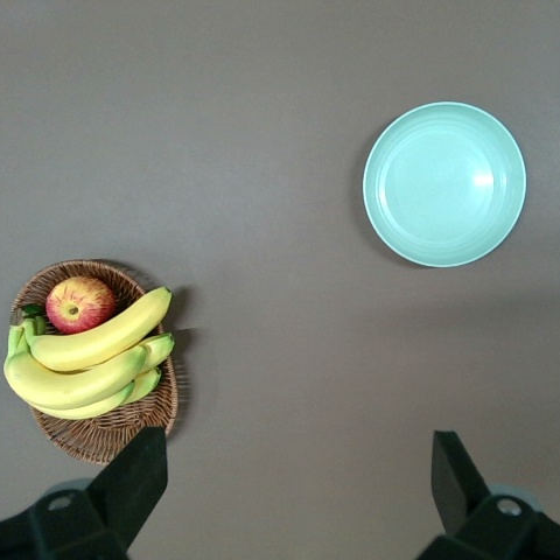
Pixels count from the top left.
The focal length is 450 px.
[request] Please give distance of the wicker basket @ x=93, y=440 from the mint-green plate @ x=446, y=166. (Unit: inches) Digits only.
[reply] 23.5
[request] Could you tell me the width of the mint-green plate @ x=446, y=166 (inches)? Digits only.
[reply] 7.8
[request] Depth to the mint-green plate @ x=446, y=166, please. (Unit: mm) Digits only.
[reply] 567
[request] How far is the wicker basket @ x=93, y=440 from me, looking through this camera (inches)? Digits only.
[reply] 24.3
